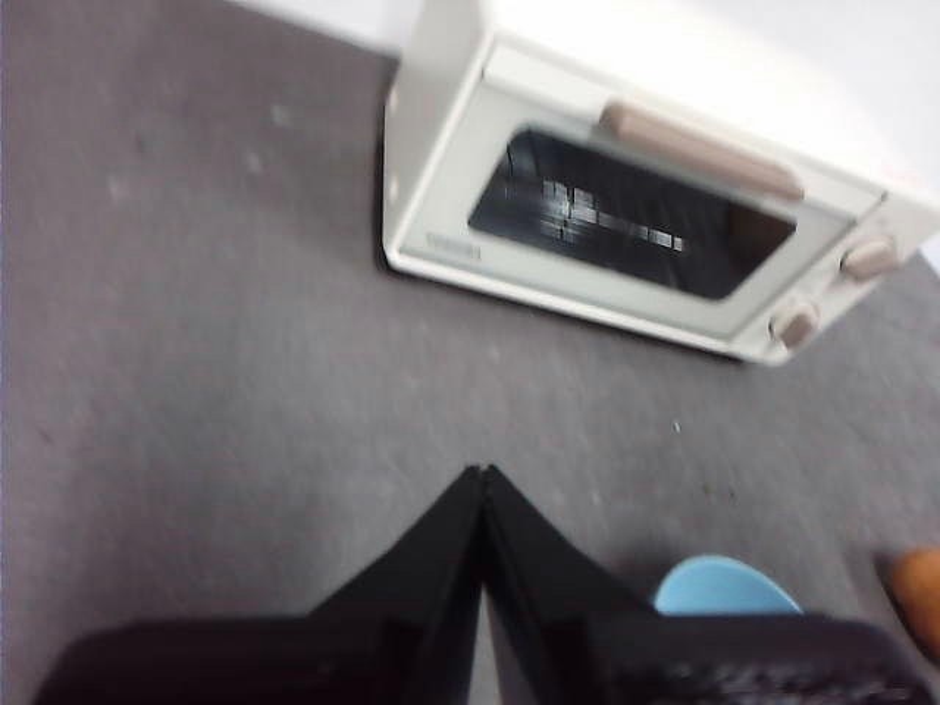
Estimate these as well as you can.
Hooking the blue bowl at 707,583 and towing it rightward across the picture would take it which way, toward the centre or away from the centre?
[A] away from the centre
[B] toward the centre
A
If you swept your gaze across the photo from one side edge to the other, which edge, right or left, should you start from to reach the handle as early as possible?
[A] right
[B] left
A
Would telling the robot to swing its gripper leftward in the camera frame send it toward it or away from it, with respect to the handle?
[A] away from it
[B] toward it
A
